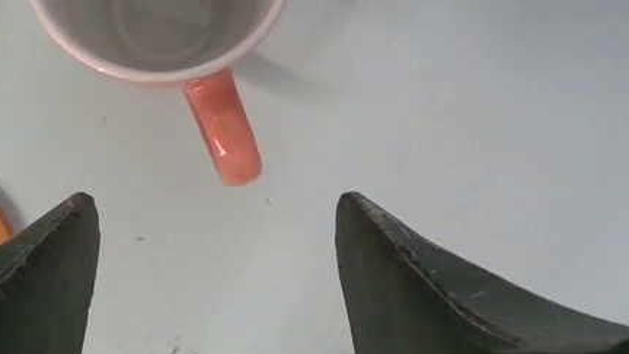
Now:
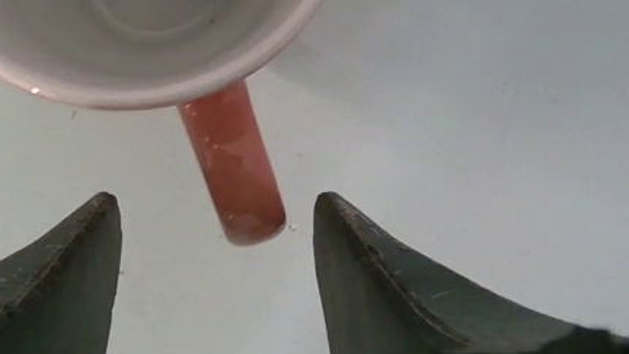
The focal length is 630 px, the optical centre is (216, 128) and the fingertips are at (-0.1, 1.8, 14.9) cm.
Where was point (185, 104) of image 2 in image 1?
[191, 85]
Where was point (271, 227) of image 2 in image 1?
[252, 172]
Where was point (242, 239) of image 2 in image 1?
[233, 180]
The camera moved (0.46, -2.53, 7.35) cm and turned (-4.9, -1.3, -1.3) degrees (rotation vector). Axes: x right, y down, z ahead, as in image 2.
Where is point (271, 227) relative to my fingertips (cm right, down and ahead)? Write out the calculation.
Same point in image 1: (252, 172)
Lens distortion: small
With the camera's turn undone = (252, 172) rotated by (4.9, 1.3, 1.3) degrees = (266, 119)
Disparity in y = 119 - 227 = -108 px
Pixels from centre = 119 - 128 = -9 px
Depth = (focal length * move down - pixels from centre * move ahead) / disparity = (630 * (-2.53) - (-9) * 7.35) / (-108) = (-1593.9 - (-66.15)) / (-108) = -1527.75 / (-108) = 14.1 cm
Right of the camera = (x - centre x) * depth / focal length = (271 - 216) * 14.1 / 630 = 1.2 cm
Down from the camera = (y - centre y) * depth / focal length = (227 - 128) * 14.1 / 630 = 2.2 cm
From the fingertips = (right, down, depth) - fingertips = (1.2, 2.2, 14.1) - (-0.1, 1.8, 14.9) = (1.3, 0.4, -0.8) cm
Would the fingertips close on that exact spot? yes
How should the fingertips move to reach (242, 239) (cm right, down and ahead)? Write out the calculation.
Same point in image 1: (233, 180)
Lens distortion: small
With the camera's turn undone = (233, 180) rotated by (4.9, 1.3, 1.3) degrees = (247, 127)
Disparity in y = 127 - 239 = -112 px
Pixels from centre = 127 - 128 = -1 px
Depth = (focal length * move down - pixels from centre * move ahead) / disparity = (630 * (-2.53) - (-1) * 7.35) / (-112) = (-1593.9 - (-7.35)) / (-112) = -1586.55 / (-112) = 14.2 cm
Right of the camera = (x - centre x) * depth / focal length = (242 - 216) * 14.2 / 630 = 0.6 cm
Down from the camera = (y - centre y) * depth / focal length = (239 - 128) * 14.2 / 630 = 2.5 cm
From the fingertips = (right, down, depth) - fingertips = (0.6, 2.5, 14.2) - (-0.1, 1.8, 14.9) = (0.7, 0.7, -0.7) cm
Would the fingertips close on that exact spot? yes
